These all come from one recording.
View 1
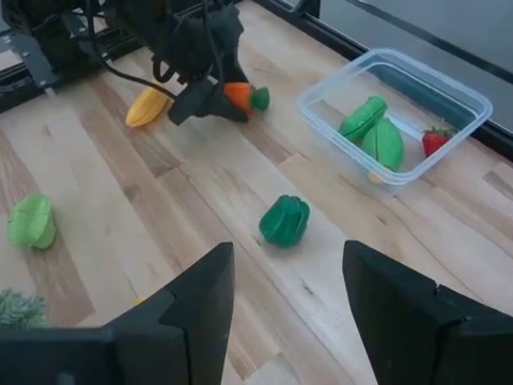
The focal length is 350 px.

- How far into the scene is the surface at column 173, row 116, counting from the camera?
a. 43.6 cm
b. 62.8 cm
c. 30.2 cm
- a.
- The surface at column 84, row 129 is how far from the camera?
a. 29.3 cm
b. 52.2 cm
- b.
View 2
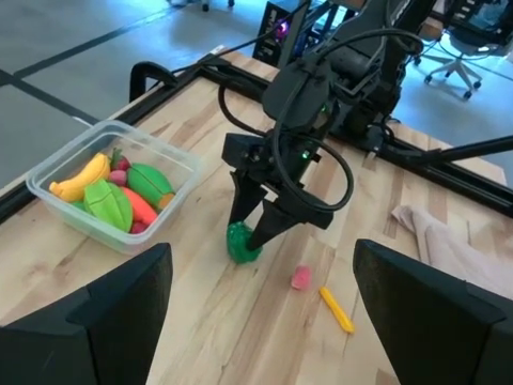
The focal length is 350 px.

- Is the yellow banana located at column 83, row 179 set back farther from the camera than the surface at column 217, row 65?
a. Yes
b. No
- b.
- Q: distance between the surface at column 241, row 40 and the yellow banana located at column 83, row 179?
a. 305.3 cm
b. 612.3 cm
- a.
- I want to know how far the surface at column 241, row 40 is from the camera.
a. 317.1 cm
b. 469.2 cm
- a.
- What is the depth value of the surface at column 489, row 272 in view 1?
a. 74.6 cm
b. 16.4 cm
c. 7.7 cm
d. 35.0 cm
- d.
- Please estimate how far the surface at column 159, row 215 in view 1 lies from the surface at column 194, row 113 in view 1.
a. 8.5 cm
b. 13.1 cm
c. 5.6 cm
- b.
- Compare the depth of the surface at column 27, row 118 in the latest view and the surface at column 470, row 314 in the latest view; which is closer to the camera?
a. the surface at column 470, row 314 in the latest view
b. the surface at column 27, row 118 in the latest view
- a.
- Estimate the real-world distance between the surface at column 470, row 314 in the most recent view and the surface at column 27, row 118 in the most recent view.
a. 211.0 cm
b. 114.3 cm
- a.
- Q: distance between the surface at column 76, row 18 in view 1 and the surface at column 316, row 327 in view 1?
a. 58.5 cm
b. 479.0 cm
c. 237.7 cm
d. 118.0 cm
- a.
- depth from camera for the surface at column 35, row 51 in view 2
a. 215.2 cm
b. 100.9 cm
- a.
